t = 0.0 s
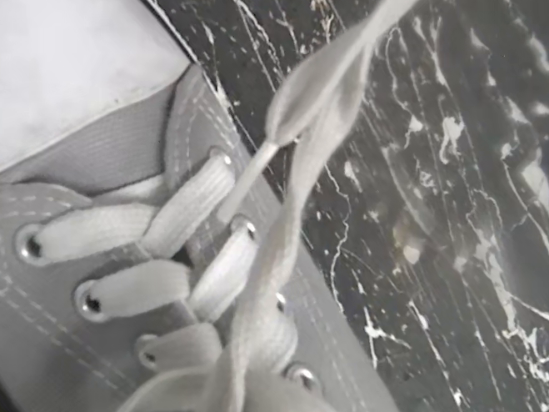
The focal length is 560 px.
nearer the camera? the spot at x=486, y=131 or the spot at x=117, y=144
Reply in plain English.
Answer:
Should be the spot at x=117, y=144.
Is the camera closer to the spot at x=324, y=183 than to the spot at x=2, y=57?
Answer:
No.
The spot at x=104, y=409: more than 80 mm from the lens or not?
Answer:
Yes.
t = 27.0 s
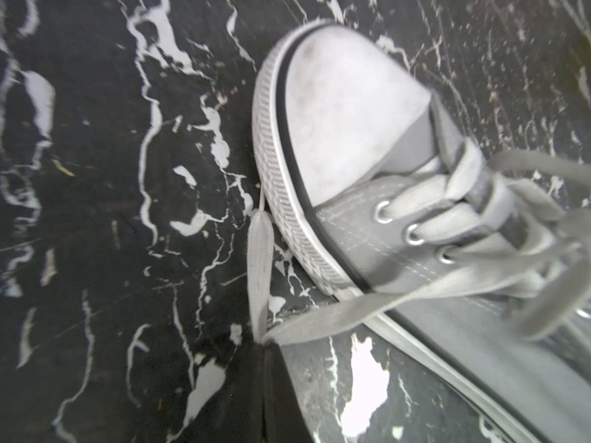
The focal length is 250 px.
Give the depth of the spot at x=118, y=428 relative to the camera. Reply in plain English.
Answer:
The depth is 84 mm.
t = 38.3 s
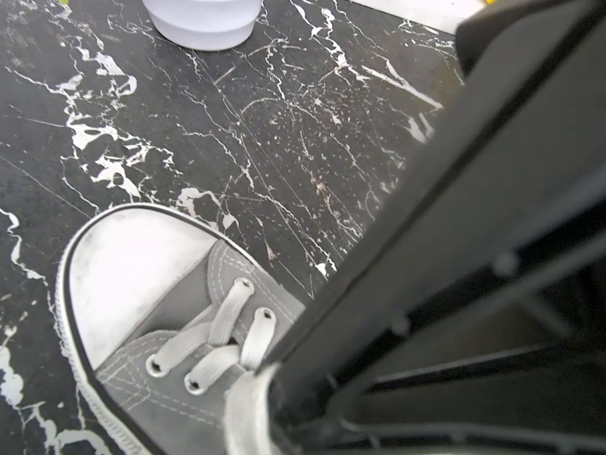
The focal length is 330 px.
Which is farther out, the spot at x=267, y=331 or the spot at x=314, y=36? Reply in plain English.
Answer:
the spot at x=314, y=36
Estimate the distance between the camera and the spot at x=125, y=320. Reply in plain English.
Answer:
Looks like 125 mm.
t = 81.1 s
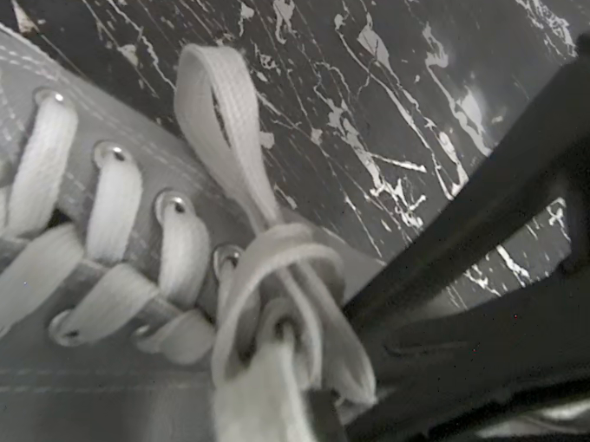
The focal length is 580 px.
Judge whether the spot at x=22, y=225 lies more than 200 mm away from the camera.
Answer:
No.
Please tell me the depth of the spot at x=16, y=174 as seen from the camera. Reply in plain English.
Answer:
The depth is 109 mm.
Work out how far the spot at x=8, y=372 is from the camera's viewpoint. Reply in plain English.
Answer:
It's about 119 mm away.
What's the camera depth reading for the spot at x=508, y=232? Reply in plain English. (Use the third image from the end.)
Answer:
I'd estimate 102 mm.
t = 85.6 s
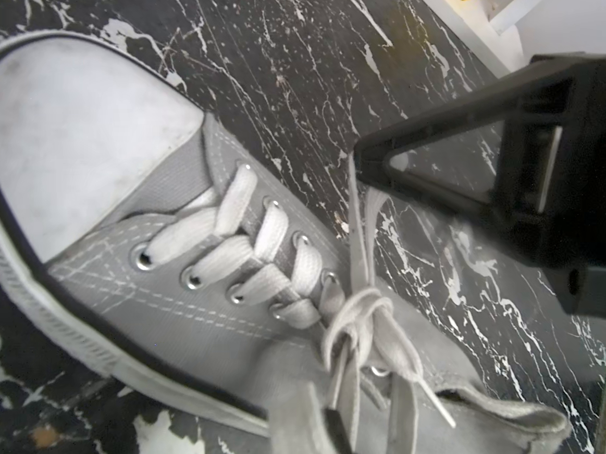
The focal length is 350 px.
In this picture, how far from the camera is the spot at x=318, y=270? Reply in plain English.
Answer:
Around 128 mm.
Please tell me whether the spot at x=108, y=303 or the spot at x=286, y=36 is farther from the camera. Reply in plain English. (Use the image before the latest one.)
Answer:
It's the spot at x=286, y=36.
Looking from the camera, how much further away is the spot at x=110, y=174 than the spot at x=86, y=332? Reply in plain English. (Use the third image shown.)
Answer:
75 mm, approximately.
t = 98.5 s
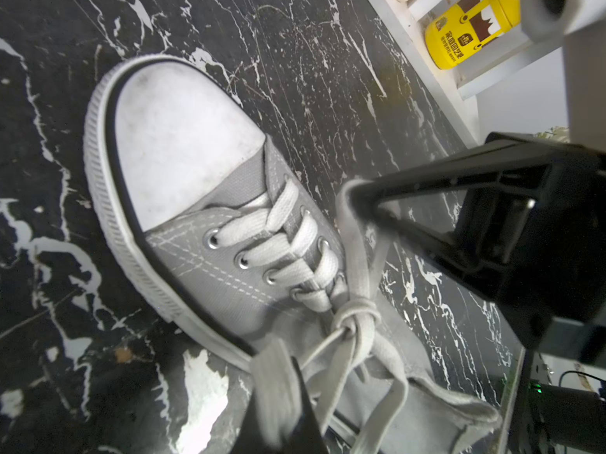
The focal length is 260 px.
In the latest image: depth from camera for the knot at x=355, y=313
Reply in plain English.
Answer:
The knot at x=355, y=313 sits about 127 mm away.
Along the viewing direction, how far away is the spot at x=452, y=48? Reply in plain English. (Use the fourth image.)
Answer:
It's roughly 283 mm from the lens.
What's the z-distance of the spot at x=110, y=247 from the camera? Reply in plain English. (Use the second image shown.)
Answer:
The spot at x=110, y=247 sits about 89 mm away.
